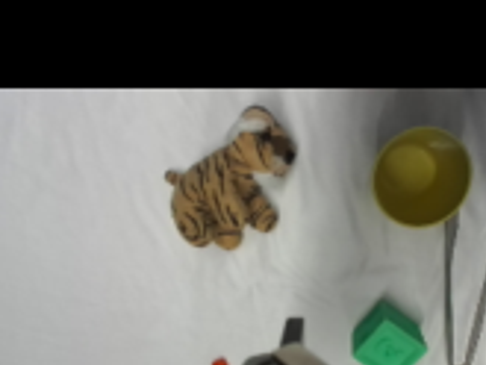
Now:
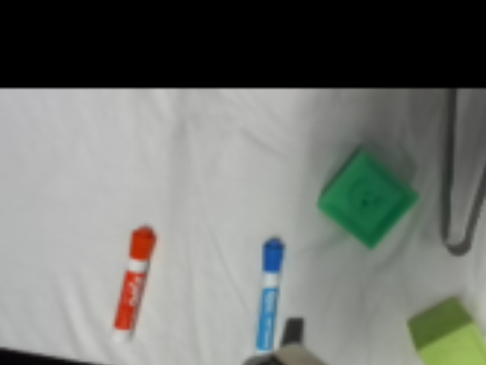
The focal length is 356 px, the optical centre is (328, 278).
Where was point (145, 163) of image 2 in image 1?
[222, 317]
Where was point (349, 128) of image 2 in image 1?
[372, 290]
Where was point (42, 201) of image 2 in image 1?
[145, 345]
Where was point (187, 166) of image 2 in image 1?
[252, 318]
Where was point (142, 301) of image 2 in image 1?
out of view
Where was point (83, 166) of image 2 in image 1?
[177, 321]
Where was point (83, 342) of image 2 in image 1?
out of view
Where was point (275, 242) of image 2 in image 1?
out of view
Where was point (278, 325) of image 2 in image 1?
out of view
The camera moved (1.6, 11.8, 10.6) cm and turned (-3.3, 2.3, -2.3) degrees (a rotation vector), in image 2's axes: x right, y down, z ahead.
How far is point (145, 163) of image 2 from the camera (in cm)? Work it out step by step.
In image 1: (222, 317)
Lens distortion: small
Without the rotation = (222, 317) rotated by (3.3, -2.3, 2.3) degrees = (206, 292)
Parallax in y = 292 - 163 = 129 px
Pixels from centre = 292 - 278 = 14 px
Depth = (focal length · move down - pixels from centre · move ahead) / parallax = (356 · 11.8 - 14 · 10.6) / 129 = (4200.8 - 148.4) / 129 = 4052.4 / 129 = 31.4 cm
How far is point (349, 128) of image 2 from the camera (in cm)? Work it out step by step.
In image 1: (372, 290)
Lens distortion: small
Without the rotation = (372, 290) rotated by (3.3, -2.3, 2.3) degrees = (357, 271)
Parallax in y = 271 - 128 = 143 px
Pixels from centre = 271 - 278 = -7 px
Depth = (focal length · move down - pixels from centre · move ahead) / parallax = (356 · 11.8 - (-7) · 10.6) / 143 = (4200.8 - (-74.2)) / 143 = 4275 / 143 = 29.9 cm
